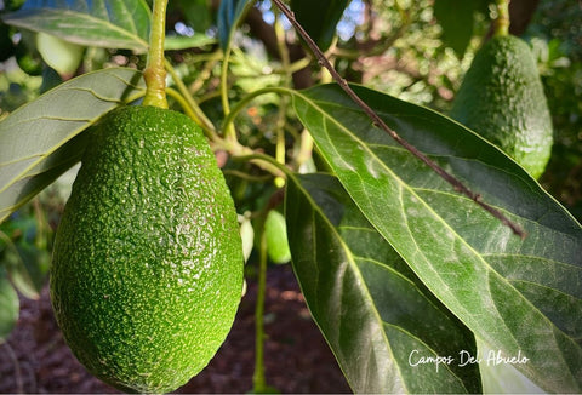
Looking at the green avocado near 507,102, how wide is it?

The true width of the green avocado near 507,102 is 60 millimetres.

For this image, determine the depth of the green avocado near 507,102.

In this image, the depth of the green avocado near 507,102 is roughly 511 millimetres.

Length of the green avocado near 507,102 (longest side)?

The longest visible dimension of the green avocado near 507,102 is 95 millimetres.

